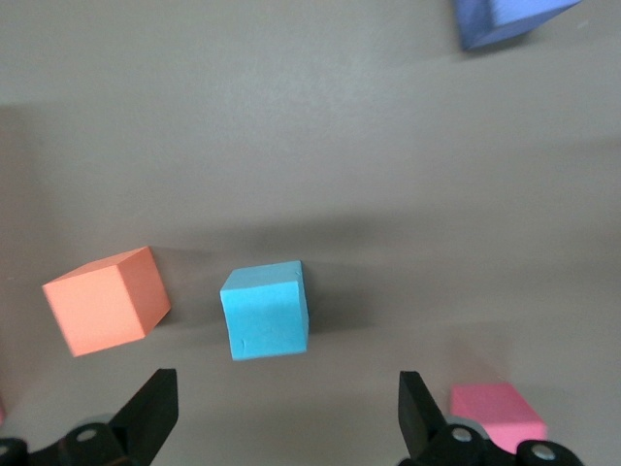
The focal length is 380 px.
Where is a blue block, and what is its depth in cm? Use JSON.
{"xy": [266, 309], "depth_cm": 28.8}
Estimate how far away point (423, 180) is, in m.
0.33
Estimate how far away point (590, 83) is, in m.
0.31
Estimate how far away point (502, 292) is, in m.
0.35
